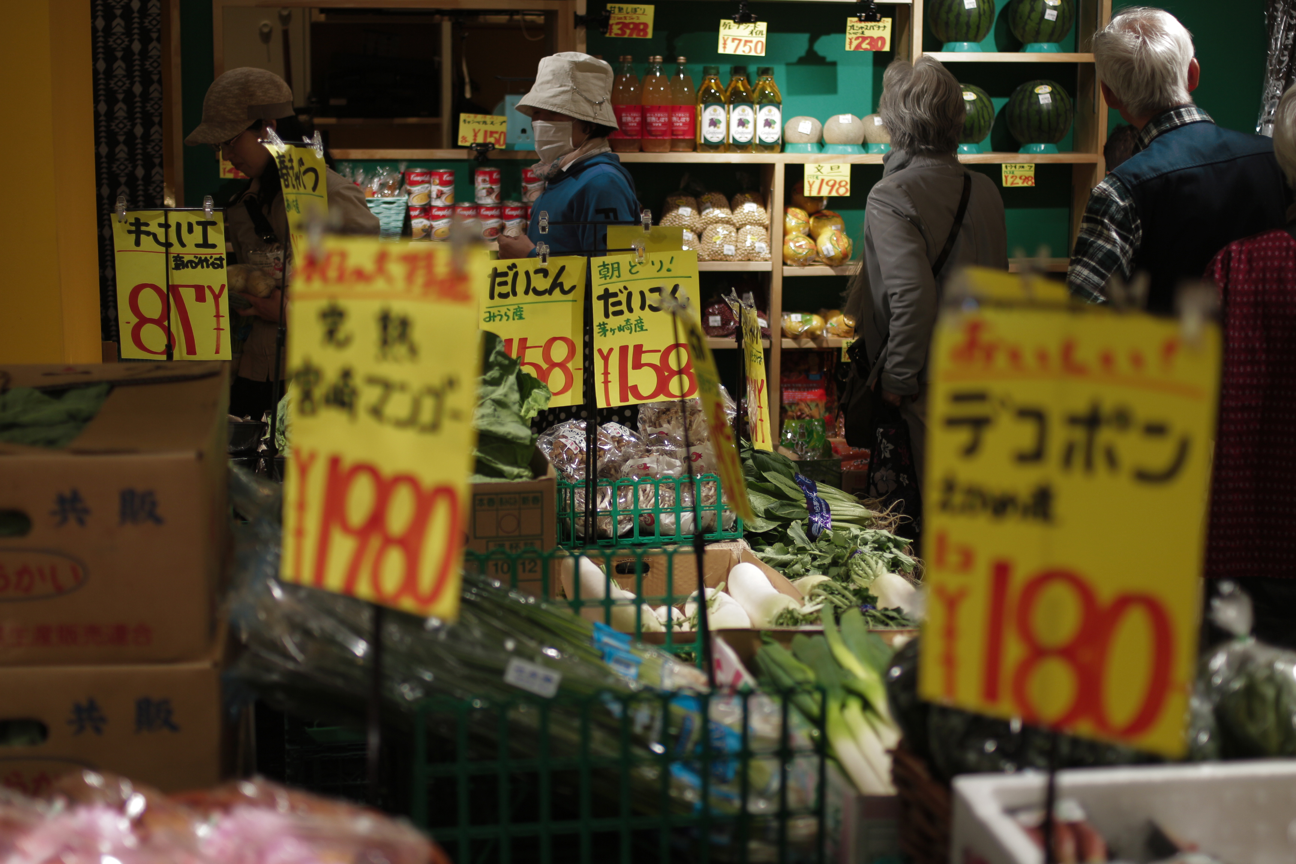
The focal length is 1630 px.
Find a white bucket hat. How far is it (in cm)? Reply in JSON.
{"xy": [573, 88], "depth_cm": 461.5}
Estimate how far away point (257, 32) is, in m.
5.641
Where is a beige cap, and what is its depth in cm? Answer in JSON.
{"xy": [241, 104], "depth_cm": 429.8}
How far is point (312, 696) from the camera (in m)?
2.507
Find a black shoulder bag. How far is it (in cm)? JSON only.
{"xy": [867, 369], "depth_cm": 454.1}
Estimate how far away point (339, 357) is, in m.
2.288
